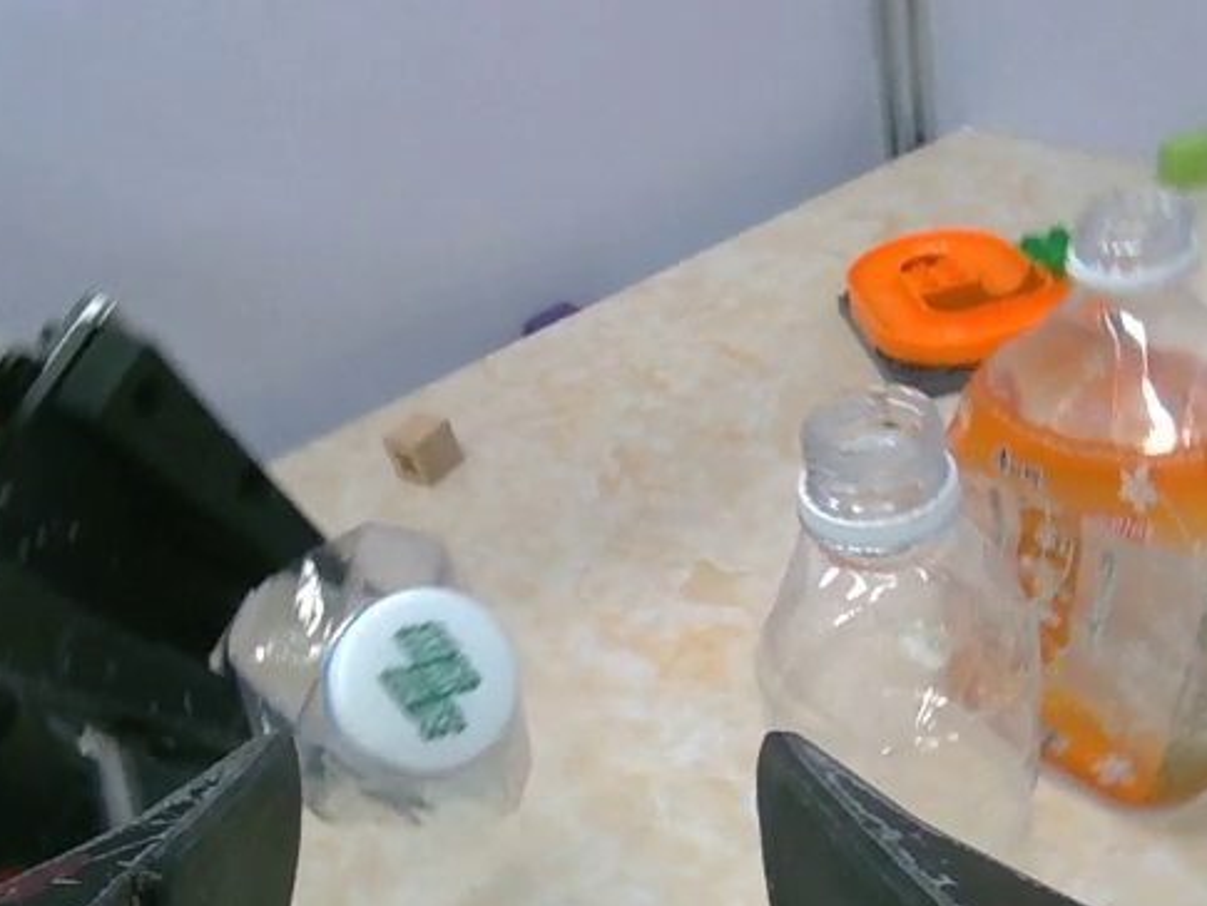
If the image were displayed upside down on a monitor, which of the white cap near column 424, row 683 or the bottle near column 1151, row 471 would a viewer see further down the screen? the bottle
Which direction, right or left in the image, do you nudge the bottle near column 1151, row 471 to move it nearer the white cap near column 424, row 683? left
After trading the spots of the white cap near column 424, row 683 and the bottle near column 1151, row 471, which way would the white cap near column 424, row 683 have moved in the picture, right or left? right
